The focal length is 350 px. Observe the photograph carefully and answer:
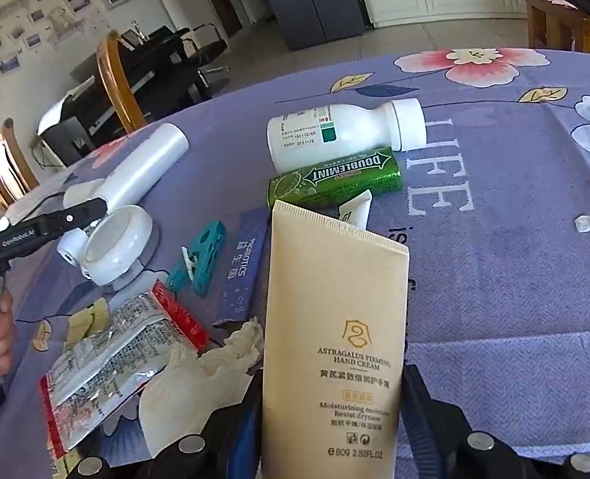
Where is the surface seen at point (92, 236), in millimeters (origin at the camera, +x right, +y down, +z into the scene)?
(-169, -8, 261)

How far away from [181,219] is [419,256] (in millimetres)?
184

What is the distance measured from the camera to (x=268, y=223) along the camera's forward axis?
22.1 centimetres

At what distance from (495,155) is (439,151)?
0.038 meters

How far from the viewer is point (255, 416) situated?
0.087 metres

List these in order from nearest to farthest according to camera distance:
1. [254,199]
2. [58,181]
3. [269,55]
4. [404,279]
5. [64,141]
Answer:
[404,279]
[254,199]
[58,181]
[64,141]
[269,55]

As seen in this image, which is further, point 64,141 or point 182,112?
point 64,141

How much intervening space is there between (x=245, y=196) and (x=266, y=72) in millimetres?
3073

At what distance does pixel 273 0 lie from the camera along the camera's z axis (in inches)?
110.26

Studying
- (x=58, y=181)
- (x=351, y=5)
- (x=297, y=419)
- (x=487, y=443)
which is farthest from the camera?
(x=351, y=5)

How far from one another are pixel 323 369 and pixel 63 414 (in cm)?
16.2

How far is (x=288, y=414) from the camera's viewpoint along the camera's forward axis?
88mm

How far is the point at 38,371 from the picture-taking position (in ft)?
0.740

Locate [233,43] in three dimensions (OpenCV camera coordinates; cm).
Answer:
(-86.6, -260.8, 409.2)

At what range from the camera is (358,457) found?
3.23 inches

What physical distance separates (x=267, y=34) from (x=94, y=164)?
172.11 inches

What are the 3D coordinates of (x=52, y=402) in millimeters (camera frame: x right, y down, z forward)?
(-148, 87, 155)

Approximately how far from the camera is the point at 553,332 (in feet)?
0.373

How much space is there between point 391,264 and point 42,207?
0.631m

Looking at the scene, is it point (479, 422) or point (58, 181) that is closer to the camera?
point (479, 422)

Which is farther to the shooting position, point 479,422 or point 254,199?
point 254,199

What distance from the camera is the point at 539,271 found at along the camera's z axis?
13.4cm

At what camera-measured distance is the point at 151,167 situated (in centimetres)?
33.0
